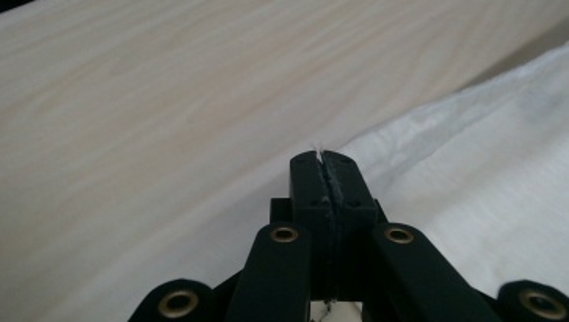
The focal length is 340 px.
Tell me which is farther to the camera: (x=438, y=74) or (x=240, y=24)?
(x=240, y=24)

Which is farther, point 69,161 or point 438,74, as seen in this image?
point 438,74

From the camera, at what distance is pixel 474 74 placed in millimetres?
230

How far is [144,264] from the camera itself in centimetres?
17.1

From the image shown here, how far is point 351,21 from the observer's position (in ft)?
0.847

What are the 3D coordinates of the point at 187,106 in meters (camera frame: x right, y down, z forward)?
(-0.063, -0.035, 0.220)

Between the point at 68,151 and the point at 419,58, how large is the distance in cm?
23.7

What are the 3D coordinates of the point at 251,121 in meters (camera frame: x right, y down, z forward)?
(-0.020, -0.025, 0.213)

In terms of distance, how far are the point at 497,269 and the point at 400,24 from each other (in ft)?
0.599

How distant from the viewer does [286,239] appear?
0.075 meters

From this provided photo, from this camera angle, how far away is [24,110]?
0.220 m

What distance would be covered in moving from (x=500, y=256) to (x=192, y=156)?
0.574ft

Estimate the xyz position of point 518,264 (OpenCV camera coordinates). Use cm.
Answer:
(11.7, 5.2, 16.8)

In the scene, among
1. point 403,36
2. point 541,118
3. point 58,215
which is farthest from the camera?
point 403,36

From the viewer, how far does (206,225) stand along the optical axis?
0.181 metres

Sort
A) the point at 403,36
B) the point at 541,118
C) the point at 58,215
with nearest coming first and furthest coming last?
the point at 58,215
the point at 541,118
the point at 403,36

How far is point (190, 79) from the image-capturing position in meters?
0.231

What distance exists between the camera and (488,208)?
0.183 metres

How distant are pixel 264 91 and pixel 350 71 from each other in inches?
2.41

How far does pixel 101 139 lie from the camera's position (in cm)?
20.8

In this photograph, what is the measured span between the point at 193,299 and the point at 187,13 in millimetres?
254

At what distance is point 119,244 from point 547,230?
22.4 centimetres

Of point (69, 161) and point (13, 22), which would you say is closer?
point (69, 161)
